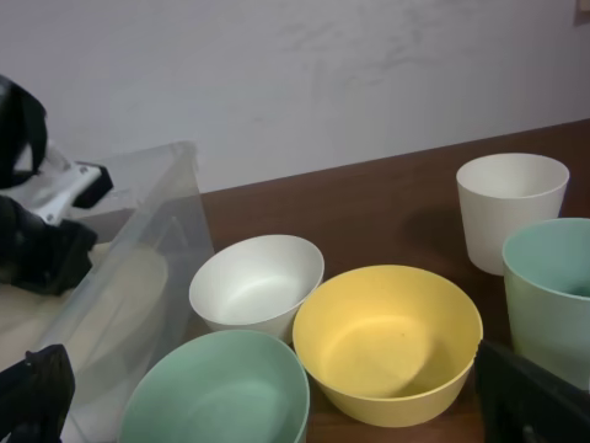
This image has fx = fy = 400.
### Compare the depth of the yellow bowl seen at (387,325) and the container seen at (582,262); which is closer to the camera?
container

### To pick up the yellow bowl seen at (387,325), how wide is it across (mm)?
117

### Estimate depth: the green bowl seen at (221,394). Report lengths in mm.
296

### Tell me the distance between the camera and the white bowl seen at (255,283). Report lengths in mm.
402

